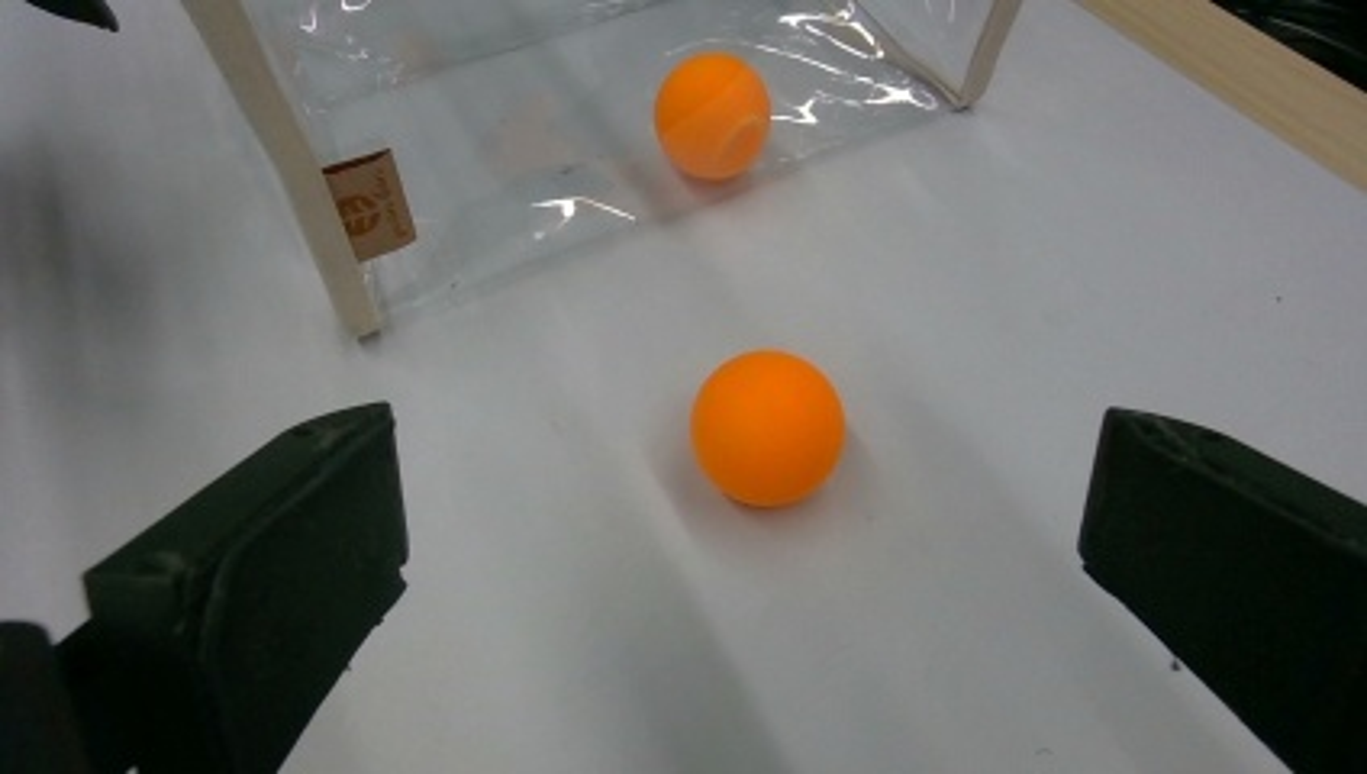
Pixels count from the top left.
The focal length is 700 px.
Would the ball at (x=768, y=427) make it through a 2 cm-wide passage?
no
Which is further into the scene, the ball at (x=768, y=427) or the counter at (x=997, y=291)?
the counter
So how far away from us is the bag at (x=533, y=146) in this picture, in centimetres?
about 26.5 cm
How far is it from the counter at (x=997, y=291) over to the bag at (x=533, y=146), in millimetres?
about 175 mm
